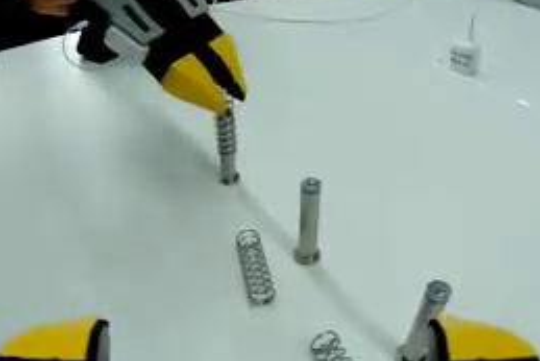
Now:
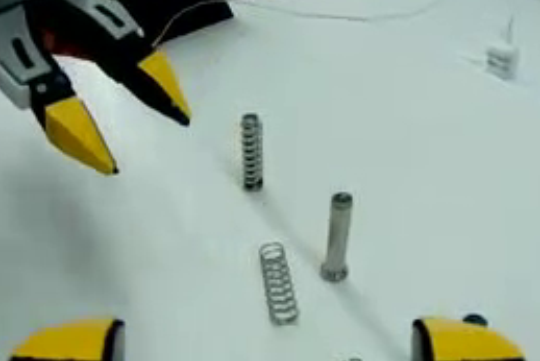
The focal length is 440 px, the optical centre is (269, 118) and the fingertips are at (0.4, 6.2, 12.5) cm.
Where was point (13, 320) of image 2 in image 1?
[3, 312]
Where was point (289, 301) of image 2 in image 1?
[265, 283]
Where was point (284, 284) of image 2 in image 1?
[261, 268]
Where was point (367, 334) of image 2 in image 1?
[341, 311]
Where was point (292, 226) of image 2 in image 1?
[267, 214]
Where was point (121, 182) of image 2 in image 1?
[102, 180]
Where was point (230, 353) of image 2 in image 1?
[211, 336]
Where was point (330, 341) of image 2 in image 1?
[305, 318]
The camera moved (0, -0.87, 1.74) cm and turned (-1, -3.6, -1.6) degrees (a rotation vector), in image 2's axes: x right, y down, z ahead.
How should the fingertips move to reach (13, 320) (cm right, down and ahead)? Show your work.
In image 1: (3, 312)
Lens distortion: too large to triangulate
Depth ≈ 20.6 cm
Right of the camera ≈ -15.0 cm
Down from the camera ≈ 11.8 cm
Offset = (right, down, depth) - fingertips = (-15.0, 11.8, 20.6) - (0.4, 6.2, 12.5) = (-15.4, 5.6, 8.1) cm
Is that point where the fingertips would close? no
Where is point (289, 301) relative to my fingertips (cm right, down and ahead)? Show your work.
In image 1: (265, 283)
Lens distortion: too large to triangulate
Depth ≈ 22.3 cm
Right of the camera ≈ 1.0 cm
Down from the camera ≈ 9.9 cm
Offset = (right, down, depth) - fingertips = (1.0, 9.9, 22.3) - (0.4, 6.2, 12.5) = (0.6, 3.7, 9.8) cm
Is that point where the fingertips would close? no
